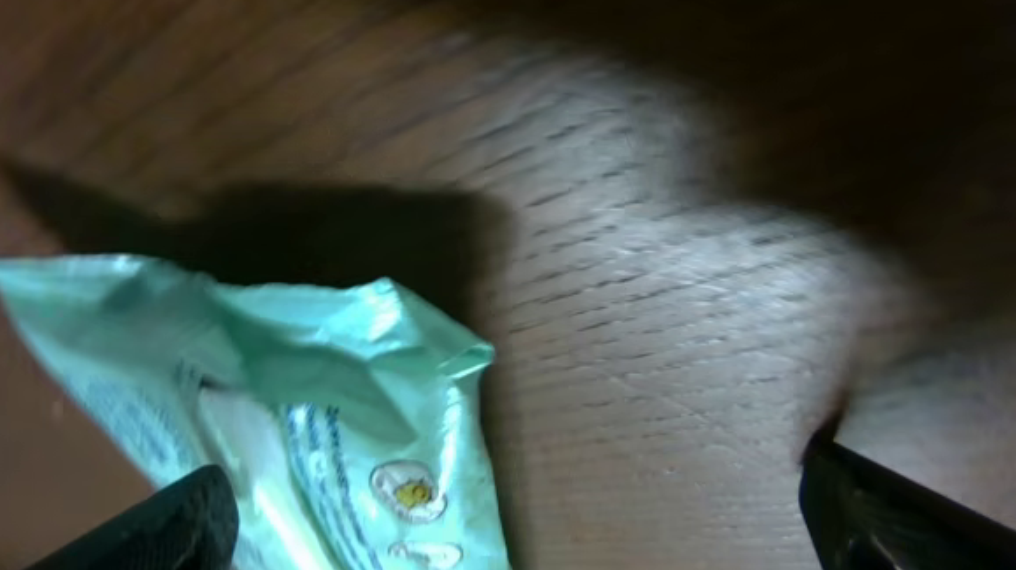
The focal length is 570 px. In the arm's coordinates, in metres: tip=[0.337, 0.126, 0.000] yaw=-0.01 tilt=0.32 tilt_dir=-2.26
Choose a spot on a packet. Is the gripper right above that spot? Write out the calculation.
Packet: pixel (302, 418)
Going straight down, the gripper lands at: (523, 430)
Error right in the image ~ -0.035 m
Error up in the image ~ 0.012 m
Image right, in the arm's axes = (cos(yaw), sin(yaw)) = (cos(-0.01), sin(-0.01)) = (1.000, -0.010)
Image up, in the arm's axes = (-sin(yaw), cos(yaw)) = (0.010, 1.000)
Move = error right * image right + error up * image up = -0.035 * (1.000, -0.010) + 0.012 * (0.010, 1.000) = (-0.035, 0.012) m
New position = tip + move = (0.337, 0.126) + (-0.035, 0.012) = (0.302, 0.138) m
Length of the move = sqrt((-0.035)**2 + 0.012**2) = 0.037 m
Lined up (within 0.02 m)? 0.037 >= 0.02, so no
